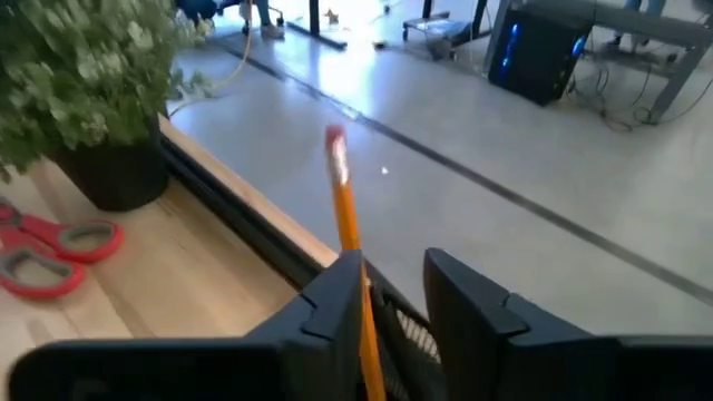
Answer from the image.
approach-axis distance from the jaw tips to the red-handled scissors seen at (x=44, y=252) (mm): 142
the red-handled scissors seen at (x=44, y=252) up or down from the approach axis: down
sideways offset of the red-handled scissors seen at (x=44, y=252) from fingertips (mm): left by 252
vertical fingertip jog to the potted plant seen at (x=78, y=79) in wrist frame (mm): up by 49
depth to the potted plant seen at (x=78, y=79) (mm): 197
